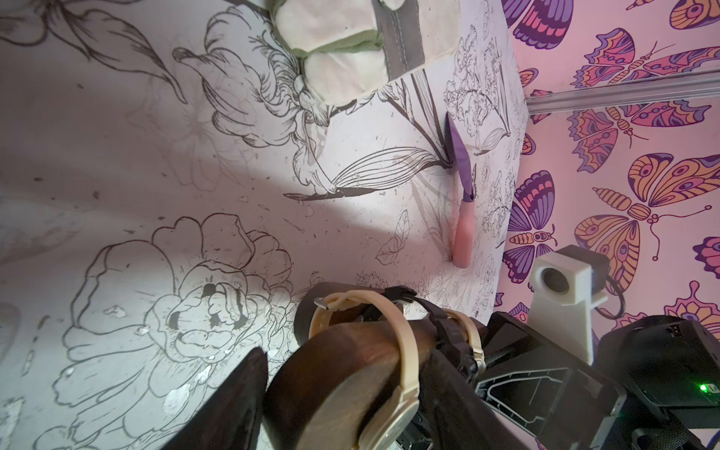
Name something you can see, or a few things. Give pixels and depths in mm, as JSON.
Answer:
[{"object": "purple-bladed knife", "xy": [464, 234], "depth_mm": 366}]

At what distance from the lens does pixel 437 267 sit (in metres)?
0.36

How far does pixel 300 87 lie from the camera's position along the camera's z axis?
0.523 feet

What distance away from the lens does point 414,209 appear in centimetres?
28.9

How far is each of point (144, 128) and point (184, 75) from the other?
29 millimetres

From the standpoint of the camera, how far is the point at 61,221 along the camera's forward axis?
0.09 m

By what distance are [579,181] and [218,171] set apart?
0.83 metres

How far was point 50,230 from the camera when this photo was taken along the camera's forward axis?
0.09 meters

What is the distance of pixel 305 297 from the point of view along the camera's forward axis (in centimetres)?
18.4

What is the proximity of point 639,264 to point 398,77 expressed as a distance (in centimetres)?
71.8

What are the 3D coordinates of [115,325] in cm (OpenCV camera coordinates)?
(-10.0, 4.2, 10.8)

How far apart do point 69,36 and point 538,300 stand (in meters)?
0.34

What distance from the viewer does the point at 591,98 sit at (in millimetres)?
628

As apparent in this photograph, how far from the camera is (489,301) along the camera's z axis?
653 millimetres

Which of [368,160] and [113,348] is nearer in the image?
[113,348]

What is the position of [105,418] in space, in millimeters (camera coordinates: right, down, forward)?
(-105, 81, 109)

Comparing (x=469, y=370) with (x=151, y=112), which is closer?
(x=151, y=112)

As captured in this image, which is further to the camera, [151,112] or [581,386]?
[581,386]
